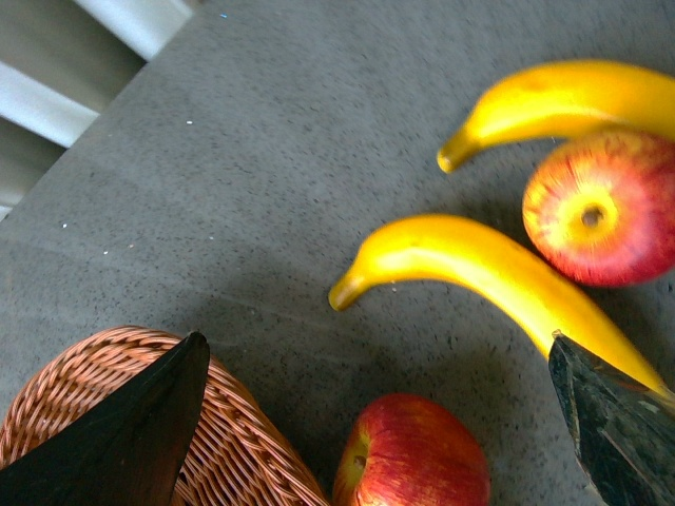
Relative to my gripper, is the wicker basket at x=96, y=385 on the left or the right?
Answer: It's left for the wicker basket at x=96, y=385.
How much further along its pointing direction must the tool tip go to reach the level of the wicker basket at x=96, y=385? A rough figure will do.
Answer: Looks like 13 centimeters.
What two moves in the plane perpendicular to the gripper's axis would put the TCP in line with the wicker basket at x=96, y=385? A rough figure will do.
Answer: The gripper should go 17 centimeters to the left and 15 centimeters down.
